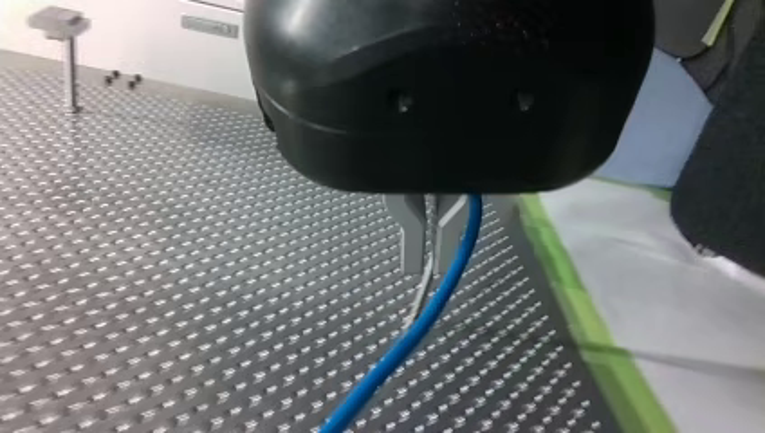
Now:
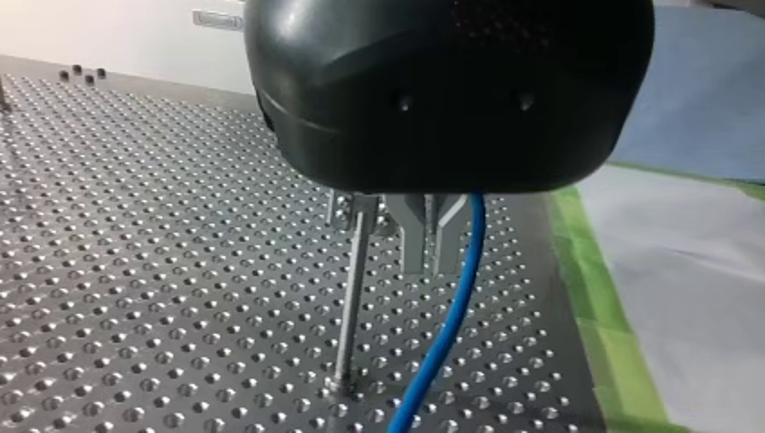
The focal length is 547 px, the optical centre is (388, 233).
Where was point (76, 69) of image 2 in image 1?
[115, 74]
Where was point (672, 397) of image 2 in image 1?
[618, 331]
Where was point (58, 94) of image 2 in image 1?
[108, 98]
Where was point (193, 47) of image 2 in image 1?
[178, 49]
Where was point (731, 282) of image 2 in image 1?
[649, 260]
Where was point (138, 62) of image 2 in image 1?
[122, 59]
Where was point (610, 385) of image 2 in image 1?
[579, 323]
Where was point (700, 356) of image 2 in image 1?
[633, 307]
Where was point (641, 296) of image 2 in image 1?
[591, 269]
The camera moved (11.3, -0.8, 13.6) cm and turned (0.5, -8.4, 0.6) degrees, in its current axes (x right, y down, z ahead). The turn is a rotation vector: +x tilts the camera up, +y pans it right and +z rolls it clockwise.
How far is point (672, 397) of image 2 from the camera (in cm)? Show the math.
Match in image 1: (618, 331)
Lens distortion: small
Without the rotation = (618, 331) rotated by (-0.5, 8.4, -0.6) degrees = (721, 341)
Parallax in y = 341 - 397 = -56 px
Pixels from centre = 341 - 233 = 108 px
Depth = (focal length · move down - pixels from centre · move ahead) / parallax = (547 · (-0.8) - 108 · 13.6) / (-56) = (-437.6 - 1468.8) / (-56) = -1906.4 / (-56) = 34.0 cm
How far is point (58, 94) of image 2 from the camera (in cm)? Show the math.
Match in image 1: (108, 98)
Lens distortion: small
Without the rotation = (108, 98) rotated by (-0.5, 8.4, -0.6) degrees = (202, 113)
Parallax in x = 202 - 58 = 144 px
Pixels from centre = 202 - 388 = -186 px
Depth = (focal length · move right - pixels from centre · move ahead) / parallax = (547 · 11.3 - (-186) · 13.6) / 144 = (6181.1 - (-2529.6)) / 144 = 8710.7 / 144 = 60.5 cm
